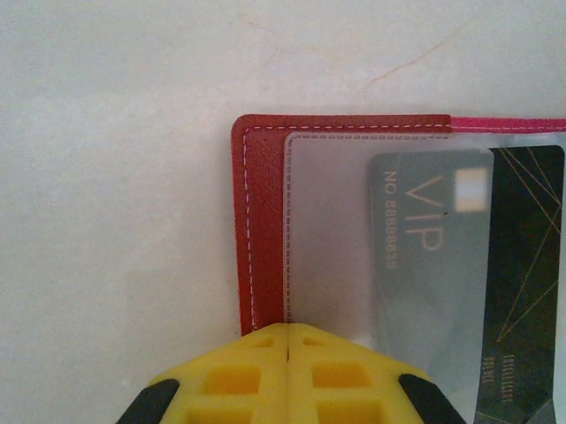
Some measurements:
Is point <94, 104> less than 10 cm from the camera?
Answer:
Yes
Which would the camera see as farther away: point <23, 23> or point <260, 411>?
Answer:
point <23, 23>
Where along the depth axis is point <544, 158>, counting from the camera in cm? Digits only.
Answer:
9.8
